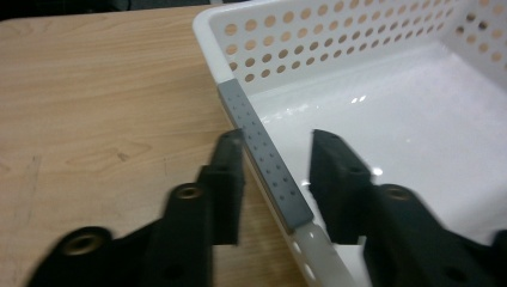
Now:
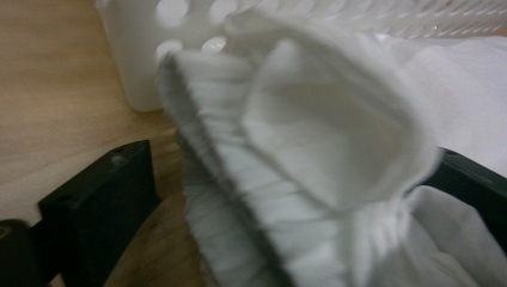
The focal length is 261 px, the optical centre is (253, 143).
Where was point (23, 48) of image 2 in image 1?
[264, 251]
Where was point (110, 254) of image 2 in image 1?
on the gripper
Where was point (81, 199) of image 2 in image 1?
on the gripper
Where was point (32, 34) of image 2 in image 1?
[267, 237]
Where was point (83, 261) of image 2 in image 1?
on the gripper
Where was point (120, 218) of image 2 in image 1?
on the gripper
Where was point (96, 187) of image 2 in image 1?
on the gripper
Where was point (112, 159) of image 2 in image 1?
on the gripper
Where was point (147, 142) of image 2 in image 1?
on the gripper
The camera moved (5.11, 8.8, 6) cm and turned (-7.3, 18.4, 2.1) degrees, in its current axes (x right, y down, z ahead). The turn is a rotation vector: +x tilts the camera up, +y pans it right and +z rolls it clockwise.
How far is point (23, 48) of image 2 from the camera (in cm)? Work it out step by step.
Match in image 1: (264, 251)
Lens distortion: small
Corrected for the turn = (264, 251) rotated by (7.3, -18.4, -2.1) degrees = (183, 218)
Parallax in y = 218 − 48 = 170 px
Pixels from centre = 218 − 143 = 75 px
Depth = (focal length × move down − pixels from centre × move ahead) / parallax = (261 × 8.8 − 75 × 6) / 170 = (2296.8 − 450) / 170 = 1846.8 / 170 = 10.9 cm
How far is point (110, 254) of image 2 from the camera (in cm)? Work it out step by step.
Match in image 1: it moves with the camera, so can't triangulate
Depth ≈ 6.5 cm
